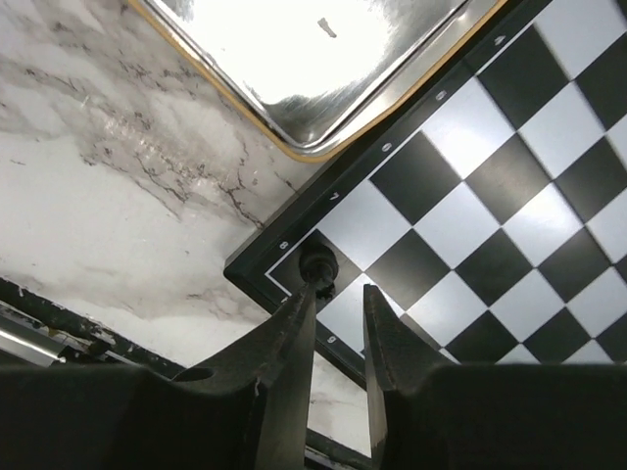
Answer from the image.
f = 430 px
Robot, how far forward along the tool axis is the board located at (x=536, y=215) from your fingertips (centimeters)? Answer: Roughly 6.0 centimeters.
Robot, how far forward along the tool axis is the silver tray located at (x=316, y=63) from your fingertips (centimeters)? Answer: Roughly 9.3 centimeters.
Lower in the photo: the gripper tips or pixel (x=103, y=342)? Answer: In the photo, pixel (x=103, y=342) appears lower than the gripper tips.
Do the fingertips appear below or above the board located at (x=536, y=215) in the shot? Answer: In the shot, the fingertips are below the board located at (x=536, y=215).
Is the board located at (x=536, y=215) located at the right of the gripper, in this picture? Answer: Yes
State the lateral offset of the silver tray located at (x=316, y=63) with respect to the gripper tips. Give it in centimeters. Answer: Looks like 1.0 centimeters to the left.
